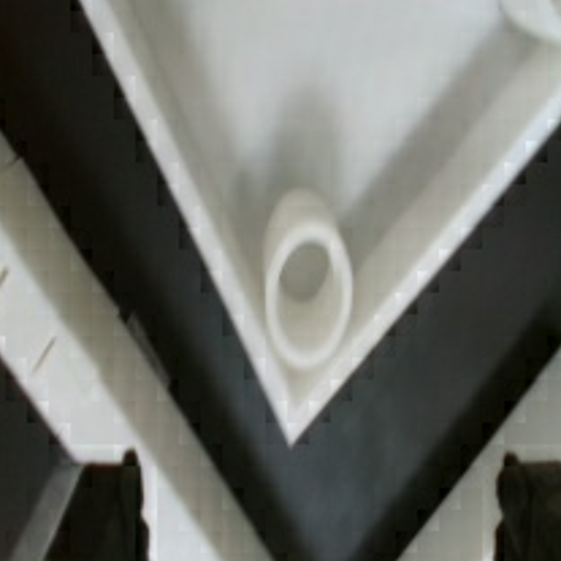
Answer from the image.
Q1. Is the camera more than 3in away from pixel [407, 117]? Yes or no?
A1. Yes.

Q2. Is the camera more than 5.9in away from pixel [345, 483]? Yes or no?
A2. Yes.

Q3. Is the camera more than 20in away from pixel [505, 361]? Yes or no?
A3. No.

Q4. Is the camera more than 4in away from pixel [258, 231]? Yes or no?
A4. Yes.

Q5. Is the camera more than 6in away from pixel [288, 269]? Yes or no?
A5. Yes.

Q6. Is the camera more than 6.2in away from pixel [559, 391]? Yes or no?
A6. Yes.

